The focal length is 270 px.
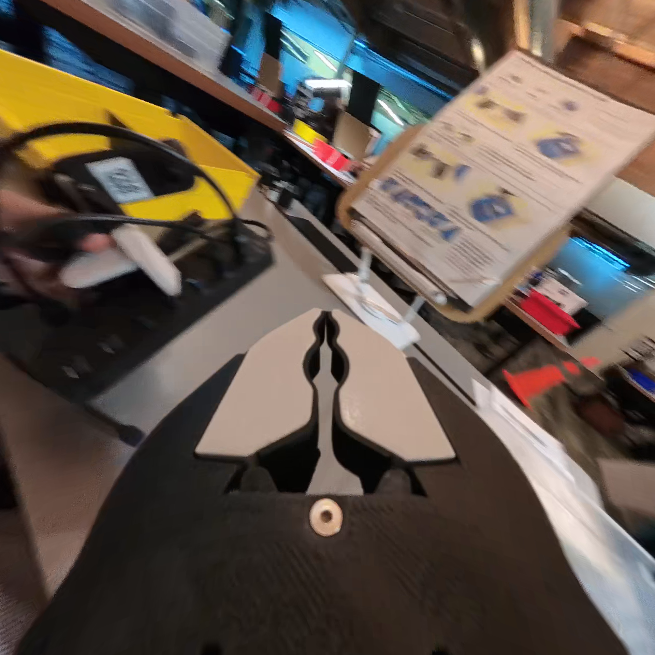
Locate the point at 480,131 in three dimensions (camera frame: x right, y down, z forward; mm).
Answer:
(267, -343, 481)

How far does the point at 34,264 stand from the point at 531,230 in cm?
58.3

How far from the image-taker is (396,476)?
0.06 meters

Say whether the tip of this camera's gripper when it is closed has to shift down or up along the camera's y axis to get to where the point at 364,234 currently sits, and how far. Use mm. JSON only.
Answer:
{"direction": "up", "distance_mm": 163}

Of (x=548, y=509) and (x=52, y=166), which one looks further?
(x=548, y=509)

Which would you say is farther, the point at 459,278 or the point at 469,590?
the point at 459,278

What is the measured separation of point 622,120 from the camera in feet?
1.48

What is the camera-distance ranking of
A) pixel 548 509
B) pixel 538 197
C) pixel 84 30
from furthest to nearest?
pixel 84 30 → pixel 538 197 → pixel 548 509

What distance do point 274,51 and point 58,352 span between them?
304.6 cm

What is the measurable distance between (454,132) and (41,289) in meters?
0.61

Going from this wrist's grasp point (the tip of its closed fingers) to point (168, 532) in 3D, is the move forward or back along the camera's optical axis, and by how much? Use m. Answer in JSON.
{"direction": "back", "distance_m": 0.097}

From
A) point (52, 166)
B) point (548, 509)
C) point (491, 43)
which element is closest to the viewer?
point (52, 166)

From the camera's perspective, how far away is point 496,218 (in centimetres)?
44.4

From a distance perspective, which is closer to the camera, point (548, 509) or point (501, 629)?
point (501, 629)

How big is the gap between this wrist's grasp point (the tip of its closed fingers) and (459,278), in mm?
380

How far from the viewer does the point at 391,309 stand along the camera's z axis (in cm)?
67.6

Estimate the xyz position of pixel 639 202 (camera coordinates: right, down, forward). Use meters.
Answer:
(5.610, -2.257, 4.947)

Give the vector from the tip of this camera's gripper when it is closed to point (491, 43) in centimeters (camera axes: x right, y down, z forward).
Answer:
(213.1, -368.7, 343.3)

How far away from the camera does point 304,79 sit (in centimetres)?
196.8

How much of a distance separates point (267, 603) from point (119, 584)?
0.91 inches

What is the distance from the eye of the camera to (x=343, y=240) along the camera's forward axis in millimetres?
2428

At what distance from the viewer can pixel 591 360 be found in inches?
95.57

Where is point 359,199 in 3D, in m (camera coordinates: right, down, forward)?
(0.060, -0.243, 0.519)

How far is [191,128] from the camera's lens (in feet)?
1.80

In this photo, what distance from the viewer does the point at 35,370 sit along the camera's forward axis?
165 mm

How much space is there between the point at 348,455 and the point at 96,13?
873 millimetres

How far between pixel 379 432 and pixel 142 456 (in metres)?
0.06
